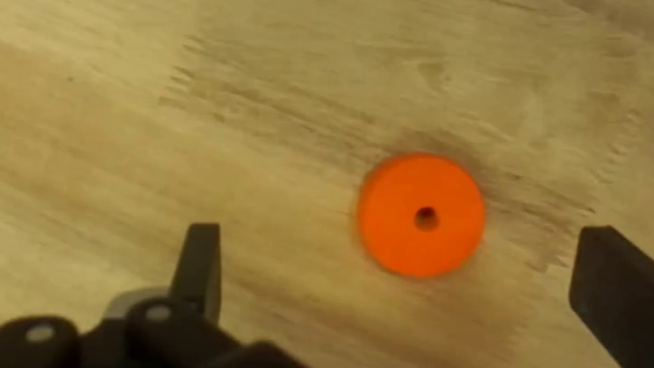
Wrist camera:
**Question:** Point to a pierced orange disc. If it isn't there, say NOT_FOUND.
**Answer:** [409, 207]

